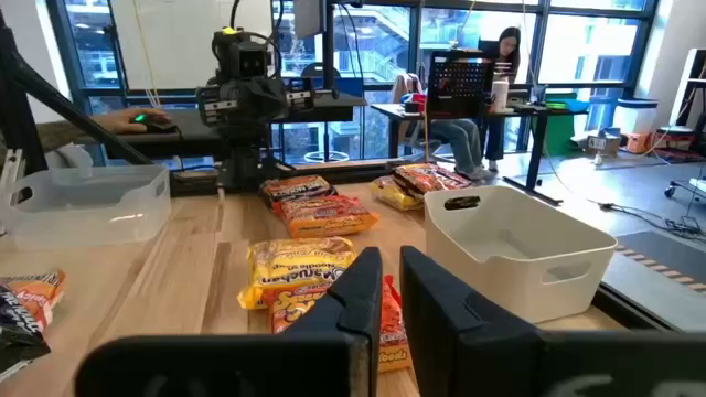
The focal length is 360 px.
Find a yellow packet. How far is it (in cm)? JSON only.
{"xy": [290, 264], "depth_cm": 38.2}
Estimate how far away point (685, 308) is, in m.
1.714
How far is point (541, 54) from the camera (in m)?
4.279
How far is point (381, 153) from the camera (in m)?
3.441
